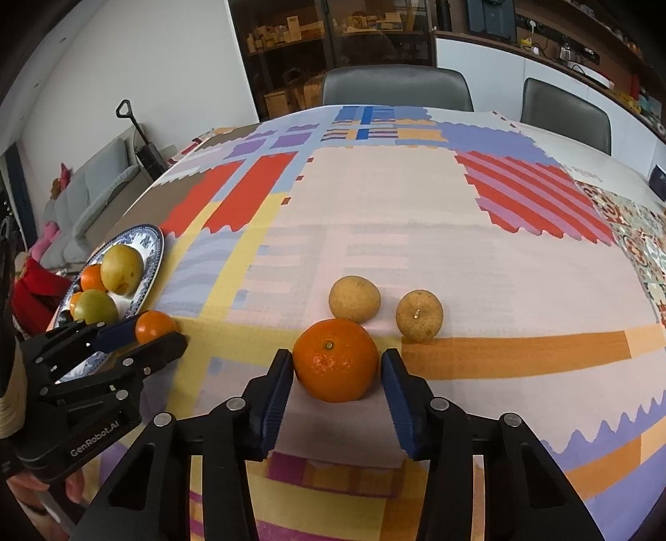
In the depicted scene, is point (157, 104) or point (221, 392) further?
point (157, 104)

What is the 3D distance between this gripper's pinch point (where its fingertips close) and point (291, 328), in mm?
38

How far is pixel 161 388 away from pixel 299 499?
0.11 meters

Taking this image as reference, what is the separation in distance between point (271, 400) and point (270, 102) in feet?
4.53

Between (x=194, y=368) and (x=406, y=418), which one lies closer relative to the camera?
(x=406, y=418)

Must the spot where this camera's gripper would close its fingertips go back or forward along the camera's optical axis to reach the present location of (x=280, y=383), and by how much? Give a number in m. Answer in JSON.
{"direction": "back", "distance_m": 0.036}

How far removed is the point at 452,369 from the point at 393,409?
5.1 cm

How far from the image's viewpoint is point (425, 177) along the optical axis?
0.792 feet

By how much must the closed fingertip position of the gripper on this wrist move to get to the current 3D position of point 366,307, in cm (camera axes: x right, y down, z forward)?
(1.4, -2.6, 0.4)

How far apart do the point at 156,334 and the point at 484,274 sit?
223mm

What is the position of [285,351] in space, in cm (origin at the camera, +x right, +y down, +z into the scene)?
(-2.4, 3.0, 11.5)

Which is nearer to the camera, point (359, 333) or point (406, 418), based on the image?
point (406, 418)

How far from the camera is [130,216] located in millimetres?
324

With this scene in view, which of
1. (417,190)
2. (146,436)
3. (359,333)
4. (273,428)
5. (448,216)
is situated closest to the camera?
(146,436)

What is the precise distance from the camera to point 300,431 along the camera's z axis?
0.11m

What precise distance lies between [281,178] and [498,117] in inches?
20.28

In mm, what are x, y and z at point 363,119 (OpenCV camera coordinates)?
(49, -316, 407)

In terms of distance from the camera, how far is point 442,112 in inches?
16.52

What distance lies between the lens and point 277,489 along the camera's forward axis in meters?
0.10

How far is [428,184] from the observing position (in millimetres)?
230

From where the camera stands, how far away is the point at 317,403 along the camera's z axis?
122mm

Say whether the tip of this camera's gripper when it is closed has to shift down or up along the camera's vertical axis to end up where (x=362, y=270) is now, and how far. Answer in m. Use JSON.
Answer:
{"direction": "up", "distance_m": 0.048}

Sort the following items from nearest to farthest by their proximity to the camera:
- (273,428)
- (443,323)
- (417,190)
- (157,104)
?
(273,428) < (443,323) < (417,190) < (157,104)

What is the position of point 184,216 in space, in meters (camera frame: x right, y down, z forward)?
(-0.189, -0.087, 0.268)

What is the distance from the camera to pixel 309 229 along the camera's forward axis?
208mm

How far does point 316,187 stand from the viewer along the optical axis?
0.825 feet

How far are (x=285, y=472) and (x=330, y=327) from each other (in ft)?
0.25
